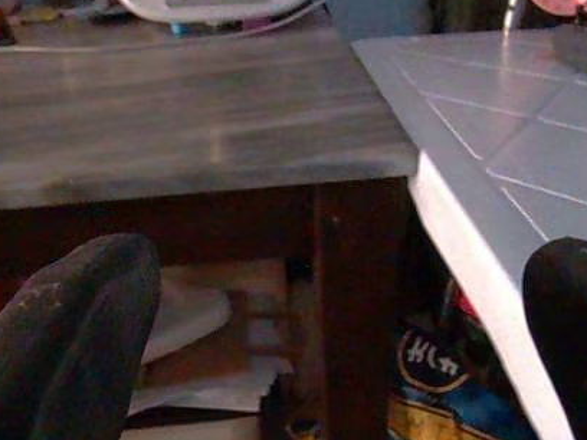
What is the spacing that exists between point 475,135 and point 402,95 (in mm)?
105

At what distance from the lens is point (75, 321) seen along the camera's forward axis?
0.070 metres

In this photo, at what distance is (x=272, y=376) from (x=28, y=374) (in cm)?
81.5

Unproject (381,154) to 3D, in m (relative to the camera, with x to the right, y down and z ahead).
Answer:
(0.059, -0.043, 0.391)

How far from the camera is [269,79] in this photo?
54.8 cm

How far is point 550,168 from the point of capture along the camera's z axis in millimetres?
350

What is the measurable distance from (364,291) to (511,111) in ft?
0.580

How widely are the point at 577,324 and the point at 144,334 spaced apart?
67 mm

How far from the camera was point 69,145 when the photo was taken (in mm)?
440

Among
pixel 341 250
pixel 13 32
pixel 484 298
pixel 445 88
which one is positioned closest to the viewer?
pixel 484 298

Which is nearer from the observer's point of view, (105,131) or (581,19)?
(105,131)

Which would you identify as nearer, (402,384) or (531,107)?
(531,107)

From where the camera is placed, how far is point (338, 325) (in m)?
0.479

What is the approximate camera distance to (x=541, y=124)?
0.413 metres

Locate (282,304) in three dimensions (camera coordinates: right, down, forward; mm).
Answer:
(-17, 142, 977)

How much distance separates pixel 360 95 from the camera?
49.5cm

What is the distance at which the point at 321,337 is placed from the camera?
48.8cm

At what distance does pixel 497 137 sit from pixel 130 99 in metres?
0.314

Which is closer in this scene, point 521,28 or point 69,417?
point 69,417

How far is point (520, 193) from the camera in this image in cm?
32.5

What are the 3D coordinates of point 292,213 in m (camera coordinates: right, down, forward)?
(0.000, -0.004, 0.402)

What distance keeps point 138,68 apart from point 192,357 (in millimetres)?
451

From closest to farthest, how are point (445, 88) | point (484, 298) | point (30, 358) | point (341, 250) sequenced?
point (30, 358) < point (484, 298) < point (341, 250) < point (445, 88)
